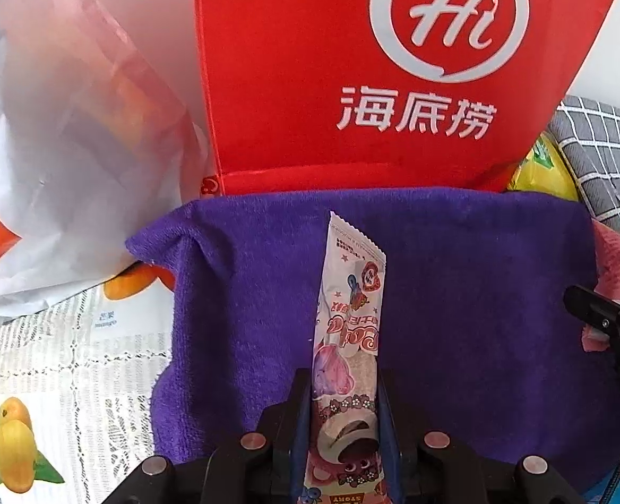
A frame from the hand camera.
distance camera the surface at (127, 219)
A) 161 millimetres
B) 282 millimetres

A

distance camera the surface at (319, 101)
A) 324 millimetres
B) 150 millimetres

B

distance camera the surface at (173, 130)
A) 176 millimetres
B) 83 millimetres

A

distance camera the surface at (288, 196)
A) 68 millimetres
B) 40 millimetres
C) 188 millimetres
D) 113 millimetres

C

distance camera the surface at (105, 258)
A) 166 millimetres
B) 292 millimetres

A

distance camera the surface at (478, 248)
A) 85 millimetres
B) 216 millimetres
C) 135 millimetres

B

